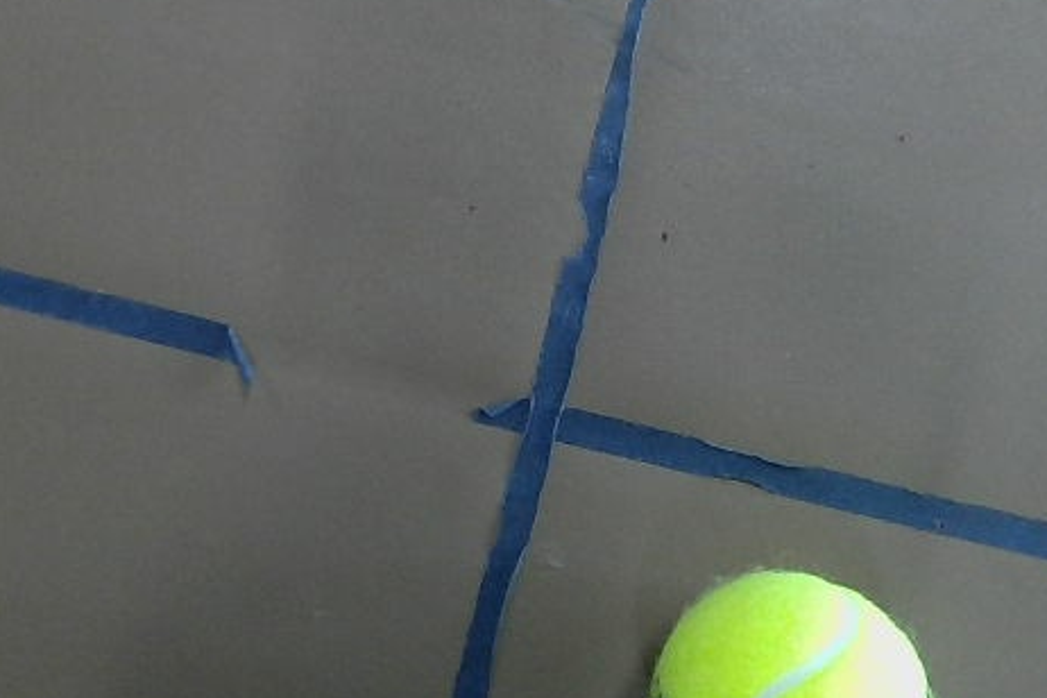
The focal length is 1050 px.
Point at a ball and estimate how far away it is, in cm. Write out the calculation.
Location: (789, 687)
Edges: (651, 685), (928, 685)
Span in the image = 928 − 651 = 277 px
Actual span ≈ 6.4 cm
Depth = focal length × actual span ÷ span in the image = 1050 × 6.4 ÷ 277 = 24.3 cm
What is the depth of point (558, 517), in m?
0.29
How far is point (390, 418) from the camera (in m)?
0.29
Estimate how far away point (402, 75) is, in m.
0.30
